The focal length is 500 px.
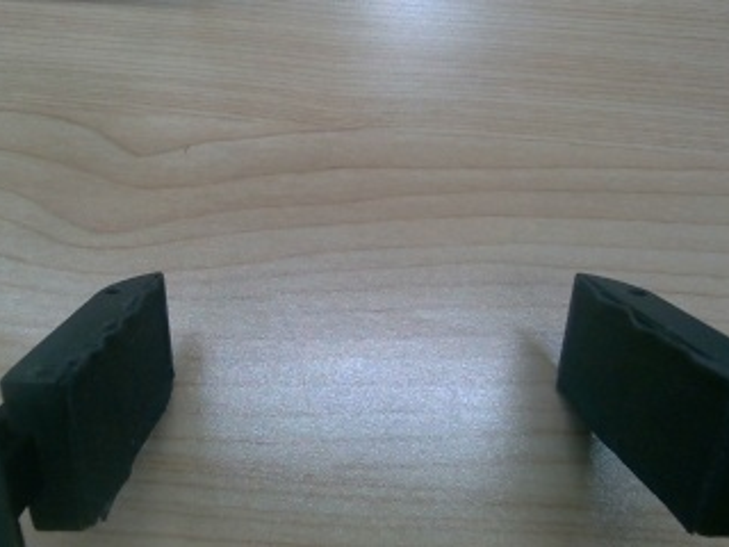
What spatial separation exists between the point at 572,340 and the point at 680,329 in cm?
1.9

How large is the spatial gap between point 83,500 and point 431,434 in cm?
6.3

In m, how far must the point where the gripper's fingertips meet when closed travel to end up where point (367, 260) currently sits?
0.01

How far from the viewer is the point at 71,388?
5.8 centimetres

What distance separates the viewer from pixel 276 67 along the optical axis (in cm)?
14.6

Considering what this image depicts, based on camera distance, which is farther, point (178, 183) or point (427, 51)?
point (427, 51)

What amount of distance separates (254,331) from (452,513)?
53 mm

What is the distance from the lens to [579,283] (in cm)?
8.7

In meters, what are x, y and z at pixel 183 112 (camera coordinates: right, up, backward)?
(-0.051, 0.045, -0.135)

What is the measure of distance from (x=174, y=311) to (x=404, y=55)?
10.2cm

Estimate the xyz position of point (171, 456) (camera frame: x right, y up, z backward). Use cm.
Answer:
(-3.8, -3.6, -9.4)

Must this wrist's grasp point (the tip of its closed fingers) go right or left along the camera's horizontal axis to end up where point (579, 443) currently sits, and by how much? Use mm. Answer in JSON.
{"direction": "right", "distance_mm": 44}

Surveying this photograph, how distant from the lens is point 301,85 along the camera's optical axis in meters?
0.14

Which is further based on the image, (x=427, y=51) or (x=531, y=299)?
(x=427, y=51)

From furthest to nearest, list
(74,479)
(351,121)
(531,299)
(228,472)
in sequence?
(351,121)
(531,299)
(228,472)
(74,479)

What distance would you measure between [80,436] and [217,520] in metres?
0.04

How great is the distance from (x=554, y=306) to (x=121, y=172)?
0.11m

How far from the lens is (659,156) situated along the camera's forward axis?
0.14 meters

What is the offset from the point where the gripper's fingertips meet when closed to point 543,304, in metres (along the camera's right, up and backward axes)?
(0.041, -0.001, -0.003)

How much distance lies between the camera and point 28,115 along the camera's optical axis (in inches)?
5.17

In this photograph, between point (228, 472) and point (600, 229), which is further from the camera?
point (600, 229)

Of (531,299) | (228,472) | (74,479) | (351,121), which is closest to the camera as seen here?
(74,479)

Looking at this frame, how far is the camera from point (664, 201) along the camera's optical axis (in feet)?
0.43

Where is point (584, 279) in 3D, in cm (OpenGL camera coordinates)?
(3.7, -0.1, -8.7)

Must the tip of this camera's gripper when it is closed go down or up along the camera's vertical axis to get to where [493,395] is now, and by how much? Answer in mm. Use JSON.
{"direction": "down", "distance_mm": 19}

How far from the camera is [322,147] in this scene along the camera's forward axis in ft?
0.44

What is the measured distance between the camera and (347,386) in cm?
10.3
